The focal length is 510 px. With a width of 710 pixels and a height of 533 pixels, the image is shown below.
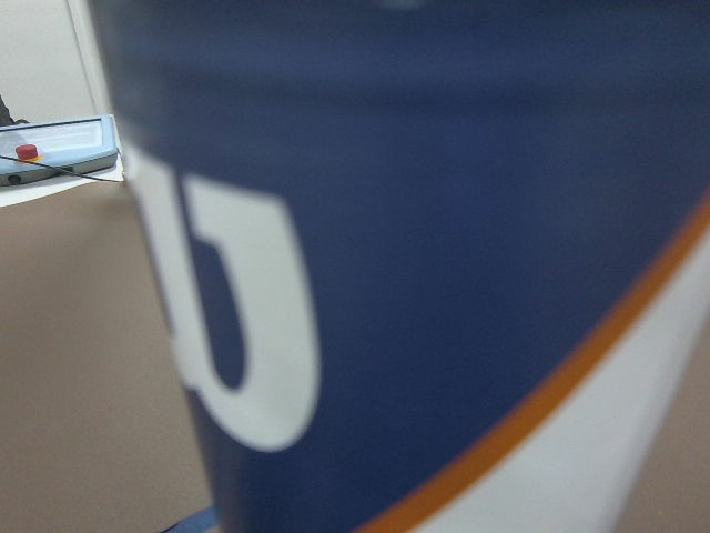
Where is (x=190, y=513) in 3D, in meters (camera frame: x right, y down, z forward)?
(-0.071, 0.106, 0.222)

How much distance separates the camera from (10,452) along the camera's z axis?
9.79 inches

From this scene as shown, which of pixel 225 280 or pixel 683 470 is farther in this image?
pixel 683 470

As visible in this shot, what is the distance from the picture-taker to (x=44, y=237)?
1.414 feet

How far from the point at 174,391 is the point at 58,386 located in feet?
0.217

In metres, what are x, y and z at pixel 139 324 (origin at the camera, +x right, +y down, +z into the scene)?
(-0.139, 0.036, 0.332)

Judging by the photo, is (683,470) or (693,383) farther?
(693,383)

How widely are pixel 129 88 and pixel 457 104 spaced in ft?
0.567

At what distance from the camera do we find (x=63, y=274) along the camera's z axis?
0.383 meters

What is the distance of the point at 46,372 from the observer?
296 mm

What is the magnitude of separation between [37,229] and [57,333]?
16.6 centimetres

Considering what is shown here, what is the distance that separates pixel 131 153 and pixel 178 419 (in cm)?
13.9

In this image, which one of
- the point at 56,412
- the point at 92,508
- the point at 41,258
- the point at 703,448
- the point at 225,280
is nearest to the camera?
the point at 225,280

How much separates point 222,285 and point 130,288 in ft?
0.724

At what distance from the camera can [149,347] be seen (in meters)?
0.314

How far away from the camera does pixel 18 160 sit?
0.779m

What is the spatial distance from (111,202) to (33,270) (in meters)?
0.118

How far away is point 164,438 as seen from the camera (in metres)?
0.256

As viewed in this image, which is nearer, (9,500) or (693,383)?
(9,500)

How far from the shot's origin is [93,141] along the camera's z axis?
0.876 meters

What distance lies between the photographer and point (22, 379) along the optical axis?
0.291 metres

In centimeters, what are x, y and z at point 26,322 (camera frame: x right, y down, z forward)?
(-21.4, 3.5, 33.4)

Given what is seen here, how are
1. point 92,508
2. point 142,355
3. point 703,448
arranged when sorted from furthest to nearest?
point 142,355 > point 703,448 > point 92,508
